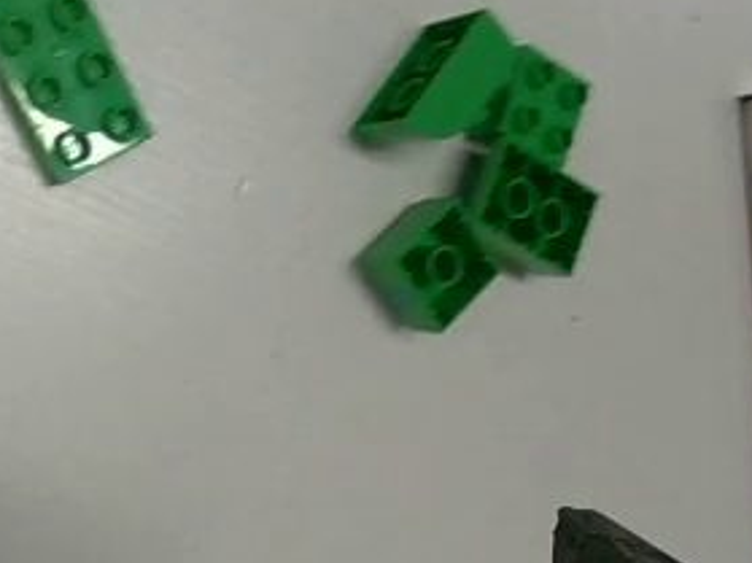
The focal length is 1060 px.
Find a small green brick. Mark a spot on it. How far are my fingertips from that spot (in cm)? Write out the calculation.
Where the fingertips would meet: at (254, 530), depth ≈ 14.9 cm
Small green brick: at (429, 268), depth ≈ 34.0 cm
Ahead = object depth − fingertip depth = 34.0 − 14.9 = 19.1 cm
Right of the fingertips ≈ 4.9 cm
Down from the fingertips ≈ -6.3 cm
Straight-line distance = √(ahead² + right² + down²) = √(19.1² + 4.9² + (-6.3)²) = 20.7 cm
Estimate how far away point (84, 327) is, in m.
0.310
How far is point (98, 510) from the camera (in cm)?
32.1
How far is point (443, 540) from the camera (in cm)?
38.7
